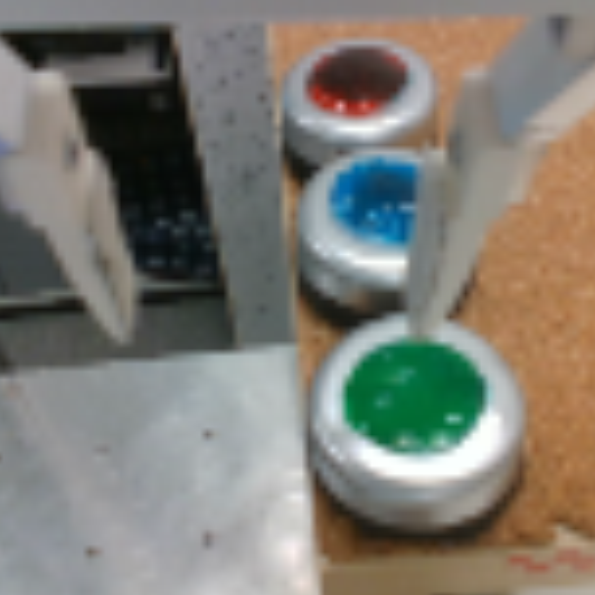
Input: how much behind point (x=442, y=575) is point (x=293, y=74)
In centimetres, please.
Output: 7.6 cm
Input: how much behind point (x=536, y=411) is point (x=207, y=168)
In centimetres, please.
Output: 101.9 cm
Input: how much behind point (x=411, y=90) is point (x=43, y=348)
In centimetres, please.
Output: 149.7 cm
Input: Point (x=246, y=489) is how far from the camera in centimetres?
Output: 75.2 cm
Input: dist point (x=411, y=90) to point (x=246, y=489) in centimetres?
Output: 49.4 cm
